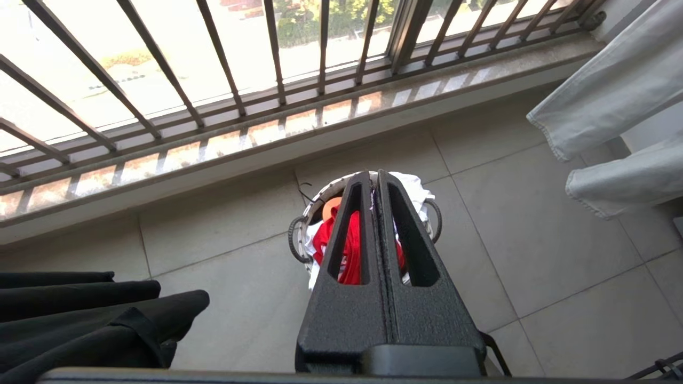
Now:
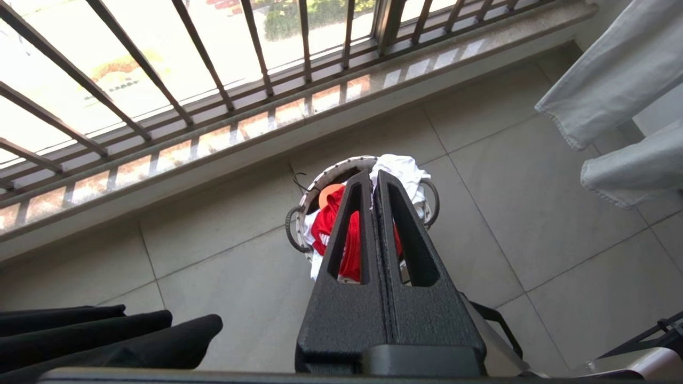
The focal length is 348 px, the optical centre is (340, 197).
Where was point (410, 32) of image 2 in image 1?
[424, 54]
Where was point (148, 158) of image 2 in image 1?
[156, 156]
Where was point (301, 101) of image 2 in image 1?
[312, 112]
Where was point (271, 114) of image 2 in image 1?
[281, 122]
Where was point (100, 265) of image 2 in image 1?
[96, 259]
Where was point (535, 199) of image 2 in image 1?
[534, 227]
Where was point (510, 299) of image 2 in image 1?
[503, 324]
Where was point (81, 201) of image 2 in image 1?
[85, 194]
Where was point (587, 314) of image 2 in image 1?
[578, 346]
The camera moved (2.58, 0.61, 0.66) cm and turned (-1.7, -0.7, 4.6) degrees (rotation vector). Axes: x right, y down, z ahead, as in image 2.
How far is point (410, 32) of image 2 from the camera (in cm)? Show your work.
In image 1: (424, 54)
Lens distortion: small
With the camera's turn undone = (424, 54) rotated by (1.7, 0.7, -4.6) degrees = (417, 35)
Disparity in x = 417 − 410 = 7 px, too small to triangulate
Estimated depth ≈ 116.5 cm
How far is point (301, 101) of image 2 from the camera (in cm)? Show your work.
In image 1: (312, 112)
Lens distortion: small
With the camera's turn undone = (312, 112) rotated by (1.7, 0.7, -4.6) degrees = (309, 103)
Disparity in x = 309 − 301 = 8 px, too small to triangulate
Estimated depth ≈ 118.5 cm
